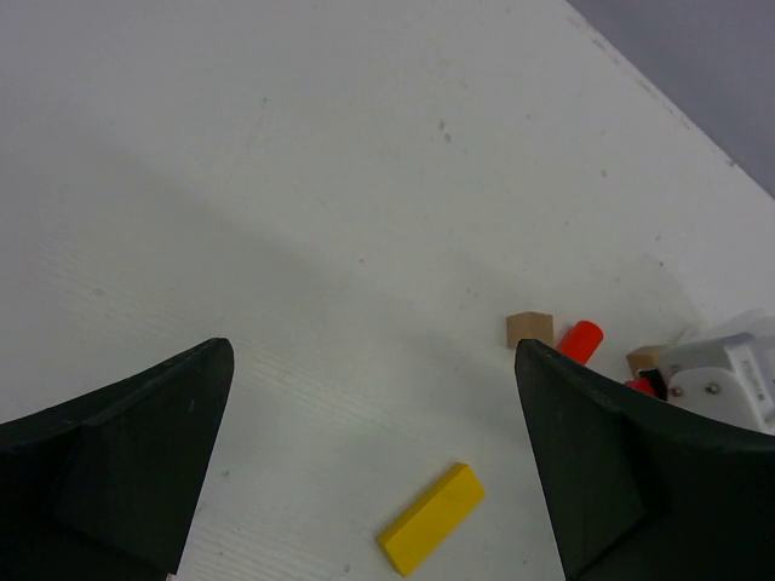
To keep clear of the brown cube at (x=526, y=326), should the operator jog the gripper to the left or right, as seen in the camera image? Format: JSON
=> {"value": "left"}
Is it untrue that the yellow block at (x=407, y=541) is not right of the brown cube at (x=526, y=326)? Format: JSON
=> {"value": "no"}
